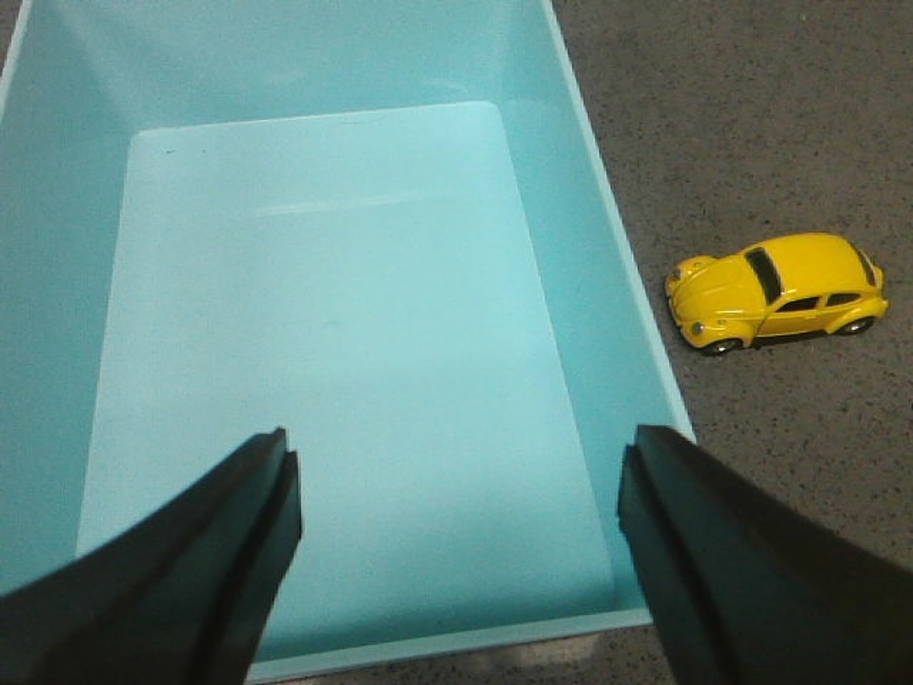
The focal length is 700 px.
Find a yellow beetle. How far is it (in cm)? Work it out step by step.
Location: (806, 281)
Edges: (768, 240), (782, 334)
Apparent span = √((782 − 768)² + (334 − 240)²) = 95 px
Physical span ≈ 4.5 cm
Depth = focal length × physical span / apparent span = 700 × 4.5 / 95 = 33.2 cm
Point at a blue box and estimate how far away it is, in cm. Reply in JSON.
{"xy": [324, 220], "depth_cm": 37.8}
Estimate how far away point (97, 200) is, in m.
0.354
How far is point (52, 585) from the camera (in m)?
0.070
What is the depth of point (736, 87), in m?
0.438
